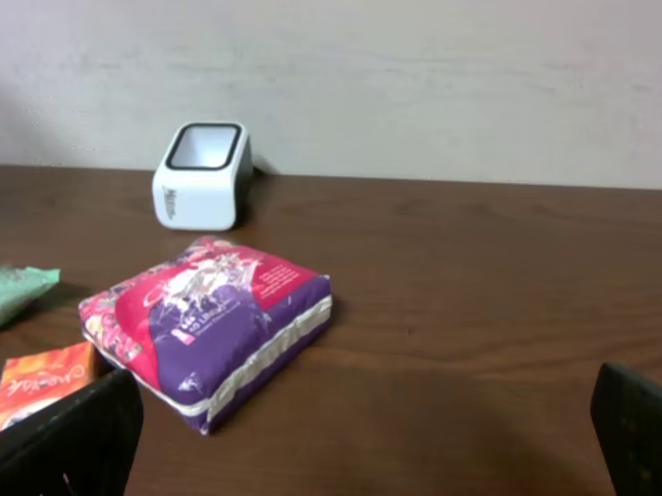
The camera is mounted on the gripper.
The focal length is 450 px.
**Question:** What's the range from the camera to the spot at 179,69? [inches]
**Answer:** 22.3 in.

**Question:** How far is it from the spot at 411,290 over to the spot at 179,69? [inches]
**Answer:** 16.0 in.

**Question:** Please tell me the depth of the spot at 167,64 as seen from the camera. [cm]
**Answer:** 56.5 cm.

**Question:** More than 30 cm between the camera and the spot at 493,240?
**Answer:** Yep.

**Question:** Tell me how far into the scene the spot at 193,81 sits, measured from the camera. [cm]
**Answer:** 57.2 cm.

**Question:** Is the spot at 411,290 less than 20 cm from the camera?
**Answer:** Nope.

